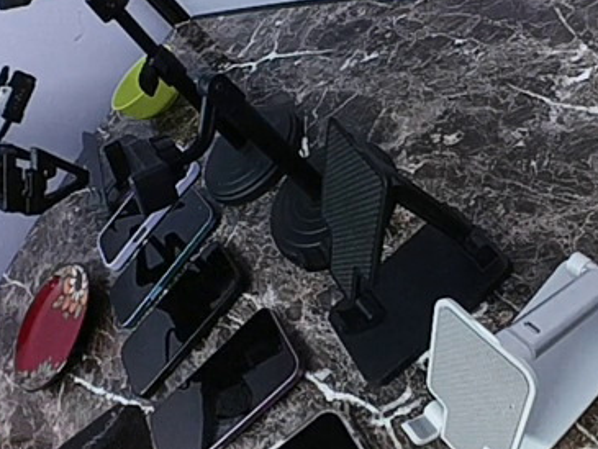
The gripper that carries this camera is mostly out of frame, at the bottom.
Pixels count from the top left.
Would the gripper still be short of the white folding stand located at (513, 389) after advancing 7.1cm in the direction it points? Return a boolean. true
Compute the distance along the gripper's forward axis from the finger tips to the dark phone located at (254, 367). 21.1cm
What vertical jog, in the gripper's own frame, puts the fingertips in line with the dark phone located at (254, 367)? down: 20.7cm
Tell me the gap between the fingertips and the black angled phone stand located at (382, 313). 20.1cm
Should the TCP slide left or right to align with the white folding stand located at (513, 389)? right
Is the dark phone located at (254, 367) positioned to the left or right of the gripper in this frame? left
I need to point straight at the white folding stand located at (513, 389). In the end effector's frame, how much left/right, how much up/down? right: 5.3cm / down: 8.9cm
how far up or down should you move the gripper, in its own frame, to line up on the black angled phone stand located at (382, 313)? down: 11.3cm
